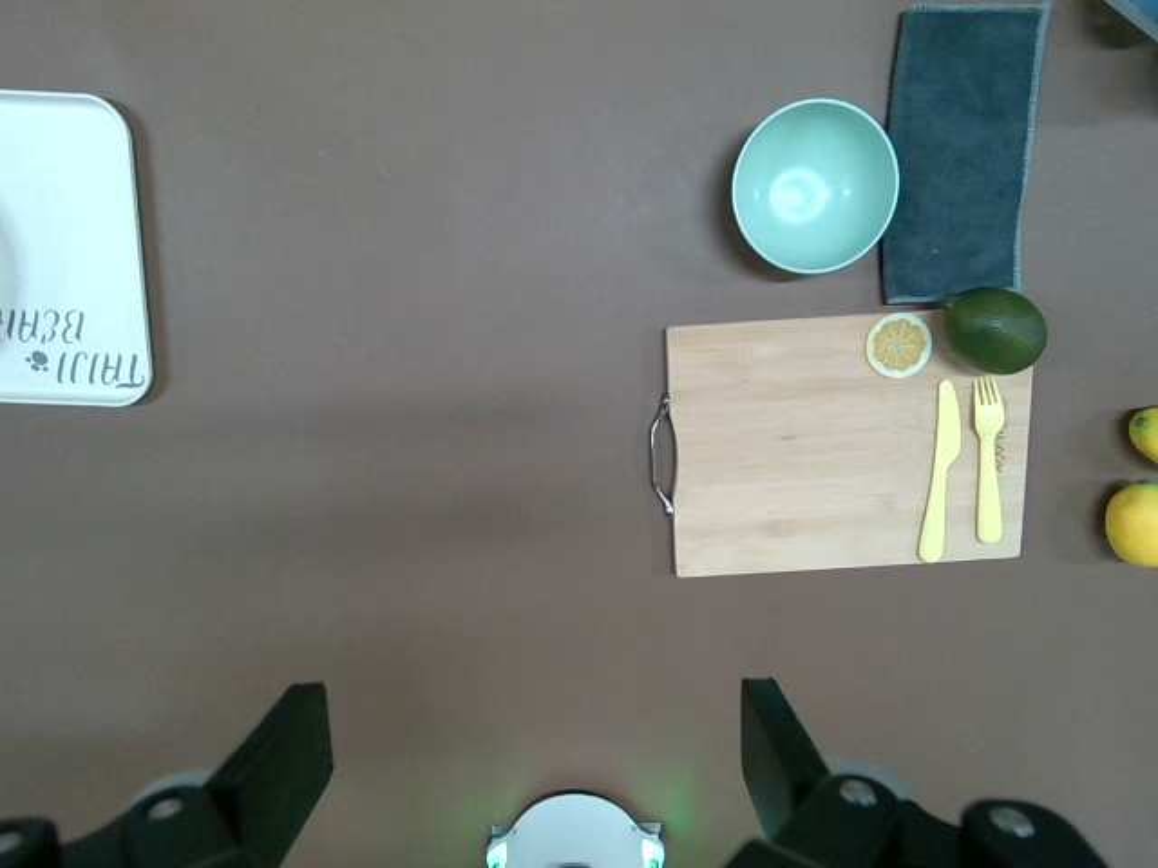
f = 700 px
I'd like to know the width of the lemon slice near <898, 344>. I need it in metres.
Approximately 0.058 m.
